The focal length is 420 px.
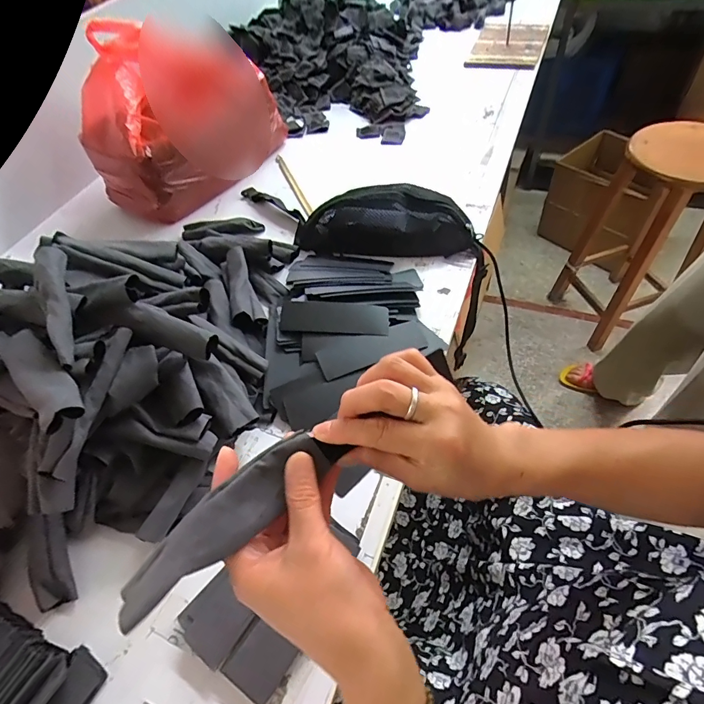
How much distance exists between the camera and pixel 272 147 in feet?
3.078

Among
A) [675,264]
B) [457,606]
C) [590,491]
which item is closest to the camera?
[590,491]

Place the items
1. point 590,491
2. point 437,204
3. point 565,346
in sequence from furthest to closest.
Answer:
point 565,346 → point 437,204 → point 590,491

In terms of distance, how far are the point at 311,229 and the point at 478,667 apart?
2.148 ft

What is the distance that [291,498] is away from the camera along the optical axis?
0.270m

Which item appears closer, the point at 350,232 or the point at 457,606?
the point at 457,606

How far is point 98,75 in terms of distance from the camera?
0.748m

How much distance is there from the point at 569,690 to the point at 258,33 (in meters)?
1.415

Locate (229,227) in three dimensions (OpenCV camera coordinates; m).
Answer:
(-0.215, -0.219, 0.747)

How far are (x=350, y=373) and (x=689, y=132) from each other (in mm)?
1142

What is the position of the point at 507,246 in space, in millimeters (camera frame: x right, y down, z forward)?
(642, -433, 1716)

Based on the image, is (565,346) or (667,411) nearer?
(667,411)

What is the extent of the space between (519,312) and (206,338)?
53.98 inches

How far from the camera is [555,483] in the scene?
12.14 inches

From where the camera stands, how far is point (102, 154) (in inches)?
29.04

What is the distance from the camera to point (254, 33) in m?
1.120

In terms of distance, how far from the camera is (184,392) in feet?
1.525

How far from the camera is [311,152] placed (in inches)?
39.71

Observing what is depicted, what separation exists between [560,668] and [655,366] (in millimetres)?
937

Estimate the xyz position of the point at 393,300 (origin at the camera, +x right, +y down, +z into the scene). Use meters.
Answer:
(0.060, -0.074, 0.603)

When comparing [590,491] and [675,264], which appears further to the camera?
[675,264]

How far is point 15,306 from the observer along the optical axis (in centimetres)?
45.6

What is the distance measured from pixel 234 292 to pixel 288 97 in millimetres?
706
